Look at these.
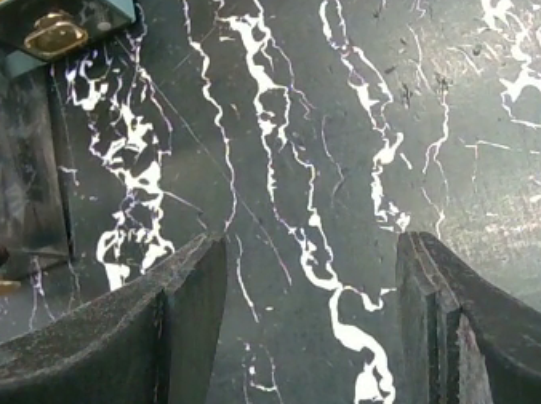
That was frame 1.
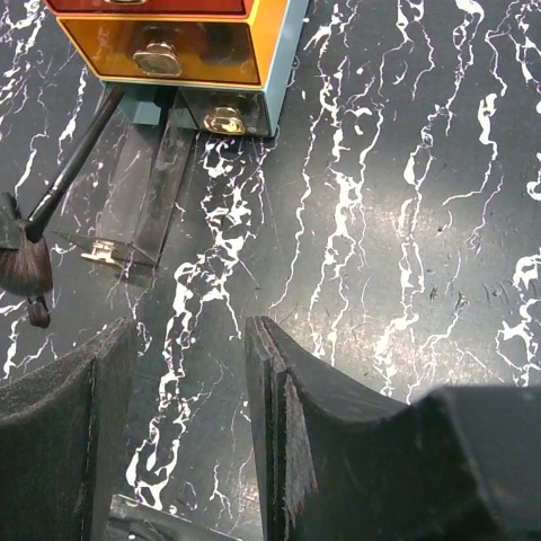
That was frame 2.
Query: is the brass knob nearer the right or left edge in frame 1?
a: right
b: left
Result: b
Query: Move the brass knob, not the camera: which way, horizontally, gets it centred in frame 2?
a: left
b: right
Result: b
